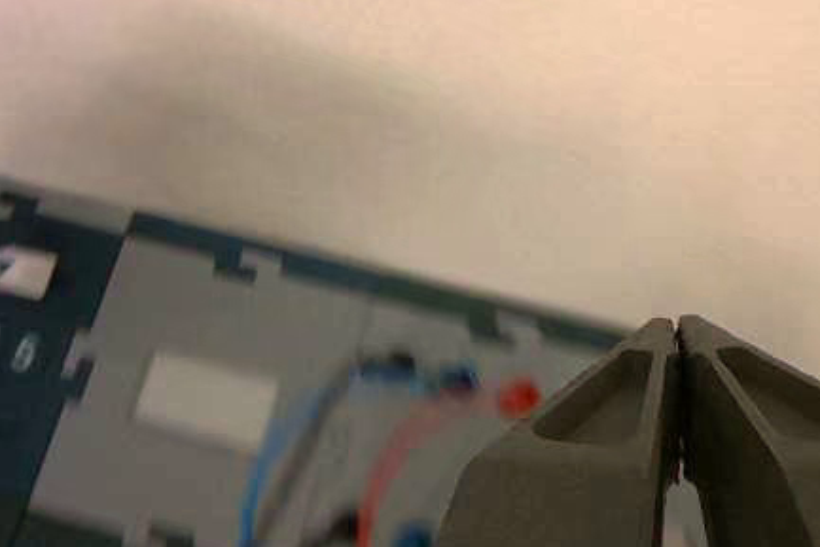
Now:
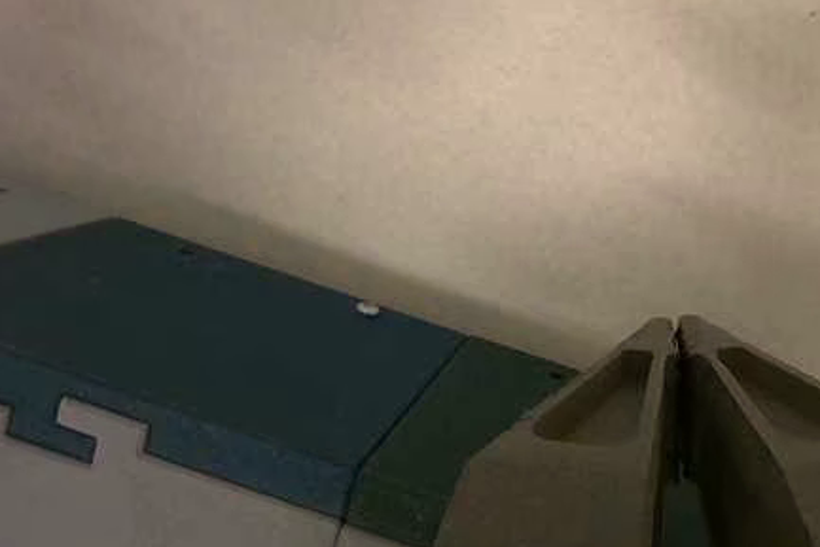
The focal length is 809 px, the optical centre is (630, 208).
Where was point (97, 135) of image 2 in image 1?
[210, 194]
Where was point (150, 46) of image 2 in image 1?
[247, 144]
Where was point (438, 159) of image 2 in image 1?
[406, 186]
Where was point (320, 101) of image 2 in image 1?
[342, 162]
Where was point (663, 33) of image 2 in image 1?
[525, 110]
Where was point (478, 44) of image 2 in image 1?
[428, 125]
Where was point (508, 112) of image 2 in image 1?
[445, 157]
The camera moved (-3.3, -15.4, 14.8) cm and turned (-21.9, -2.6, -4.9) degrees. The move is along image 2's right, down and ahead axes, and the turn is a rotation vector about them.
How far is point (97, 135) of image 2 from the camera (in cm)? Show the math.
In image 1: (210, 194)
Lens distortion: small
Without the rotation = (210, 194) rotated by (21.9, 2.6, 4.9) degrees = (236, -168)
Shift in y = -168 − 135 = -303 px
Pixels from centre = -168 − 208 = -376 px
Depth = (focal length × move down − pixels from centre × move ahead) ÷ shift = (809 × (-15.4) − (-376) × 14.8) ÷ (-303) = (-12458.6 − (-5564.8)) ÷ (-303) = -6893.8 ÷ (-303) = 22.8 cm
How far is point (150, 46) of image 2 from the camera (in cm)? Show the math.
In image 1: (247, 144)
Lens distortion: small
Without the rotation = (247, 144) rotated by (21.9, 2.6, 4.9) degrees = (270, -225)
Shift in y = -225 − 46 = -271 px
Pixels from centre = -225 − 208 = -433 px
Depth = (focal length × move down − pixels from centre × move ahead) ÷ shift = (809 × (-15.4) − (-433) × 14.8) ÷ (-271) = (-12458.6 − (-6408.4)) ÷ (-271) = -6050.2 ÷ (-271) = 22.3 cm
